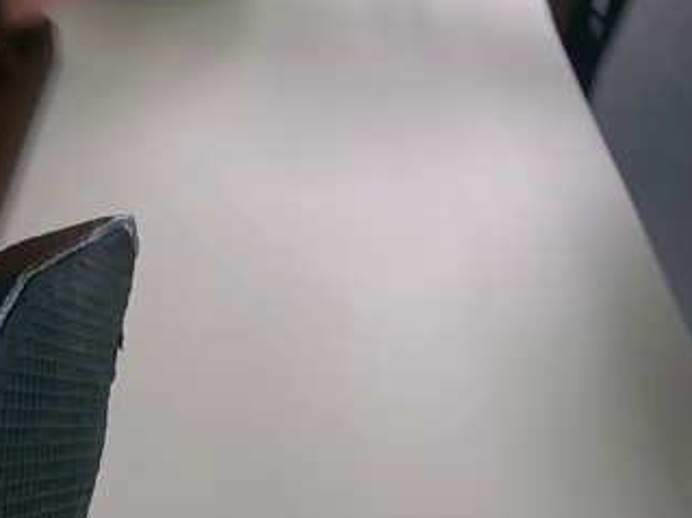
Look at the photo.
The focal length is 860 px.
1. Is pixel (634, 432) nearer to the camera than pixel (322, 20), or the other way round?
pixel (634, 432)
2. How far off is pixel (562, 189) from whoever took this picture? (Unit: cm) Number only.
34.1
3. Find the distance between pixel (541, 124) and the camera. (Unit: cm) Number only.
37.6
